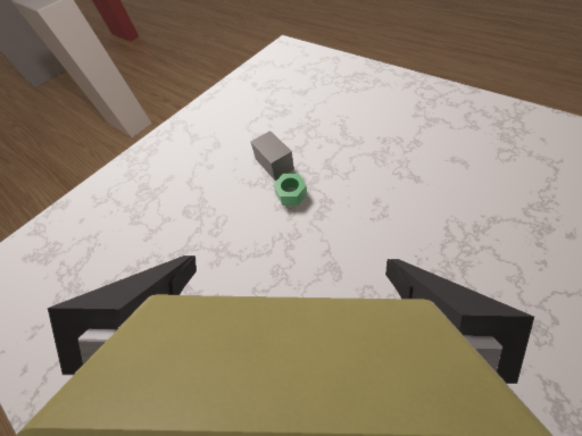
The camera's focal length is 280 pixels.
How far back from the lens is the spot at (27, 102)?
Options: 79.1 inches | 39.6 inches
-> 79.1 inches
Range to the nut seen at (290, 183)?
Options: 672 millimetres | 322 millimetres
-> 322 millimetres
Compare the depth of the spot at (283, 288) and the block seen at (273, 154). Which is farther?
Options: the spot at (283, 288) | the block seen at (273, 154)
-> the block seen at (273, 154)
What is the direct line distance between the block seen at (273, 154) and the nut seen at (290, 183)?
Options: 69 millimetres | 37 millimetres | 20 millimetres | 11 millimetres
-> 37 millimetres
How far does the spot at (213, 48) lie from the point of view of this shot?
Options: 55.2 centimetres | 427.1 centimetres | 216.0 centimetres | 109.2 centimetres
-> 216.0 centimetres
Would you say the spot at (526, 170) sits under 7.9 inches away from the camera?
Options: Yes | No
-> No
